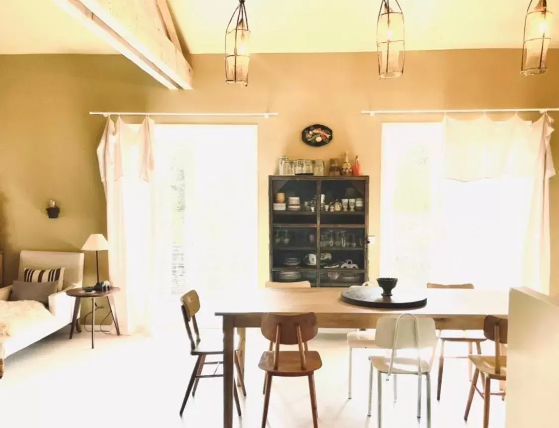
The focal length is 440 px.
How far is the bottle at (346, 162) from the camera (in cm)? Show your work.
Edge pixels: (346, 151), (346, 175)
True span ≈ 24.9 cm
Span in the image = 175 − 151 = 24 px
Distance from the camera = focal length × true span / span in the image = 440 × 24.9 / 24 = 456.5 cm
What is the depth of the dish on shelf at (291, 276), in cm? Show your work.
Edge pixels: (278, 275), (300, 275)
True span ≈ 22.5 cm
Span in the image = 300 − 278 = 22 px
Distance from the camera = focal length × true span / span in the image = 440 × 22.5 / 22 = 450.0 cm
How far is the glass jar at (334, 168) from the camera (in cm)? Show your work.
Edge pixels: (334, 158), (334, 176)
True span ≈ 18.7 cm
Span in the image = 176 − 158 = 18 px
Distance from the camera = focal length × true span / span in the image = 440 × 18.7 / 18 = 457.1 cm
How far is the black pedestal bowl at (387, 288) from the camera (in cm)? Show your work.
Edge pixels: (376, 280), (398, 280)
True span ≈ 14.7 cm
Span in the image = 398 − 376 = 22 px
Distance from the camera = focal length × true span / span in the image = 440 × 14.7 / 22 = 294.0 cm
